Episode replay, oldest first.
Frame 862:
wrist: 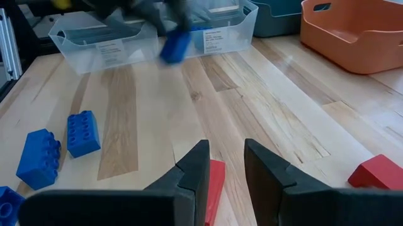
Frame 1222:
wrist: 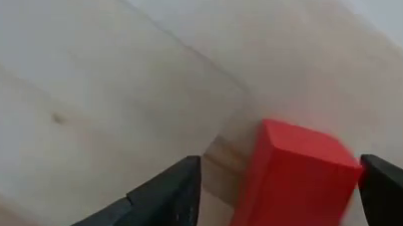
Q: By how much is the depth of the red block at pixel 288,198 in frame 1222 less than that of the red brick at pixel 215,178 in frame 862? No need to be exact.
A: 4 inches
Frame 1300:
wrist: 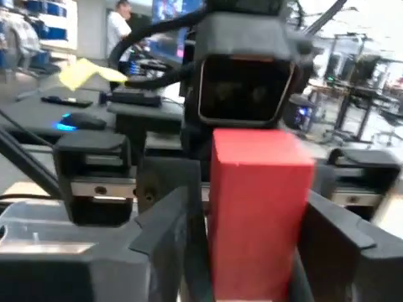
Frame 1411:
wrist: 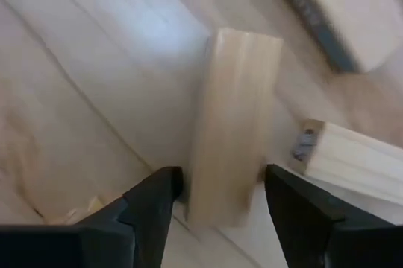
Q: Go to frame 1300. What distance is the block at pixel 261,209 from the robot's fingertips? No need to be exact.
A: 1 inch
